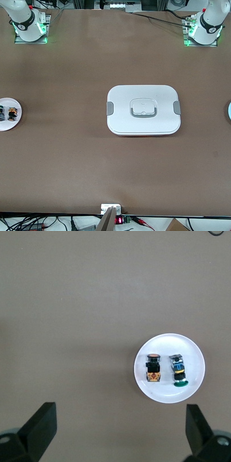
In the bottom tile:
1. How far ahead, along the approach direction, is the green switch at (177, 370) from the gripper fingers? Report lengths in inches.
Approximately 15.2 in
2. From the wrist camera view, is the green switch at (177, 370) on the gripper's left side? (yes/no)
No
